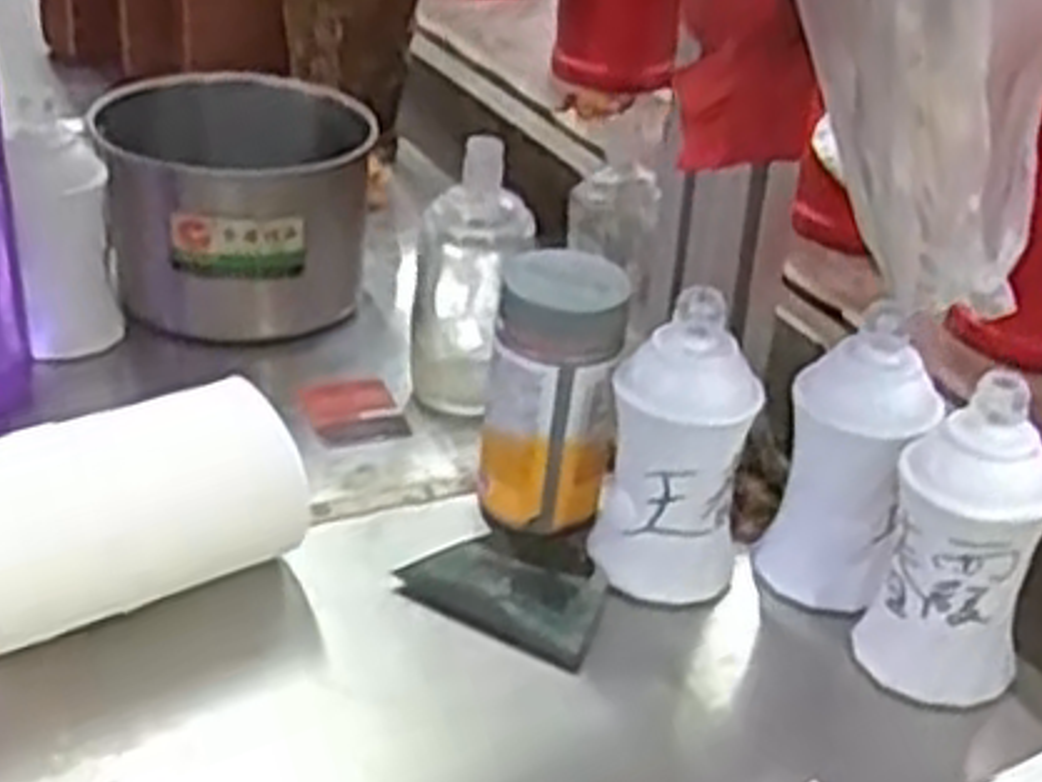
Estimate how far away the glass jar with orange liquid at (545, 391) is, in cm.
61.7
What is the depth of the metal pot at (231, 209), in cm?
77.4
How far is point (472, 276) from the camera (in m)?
0.680
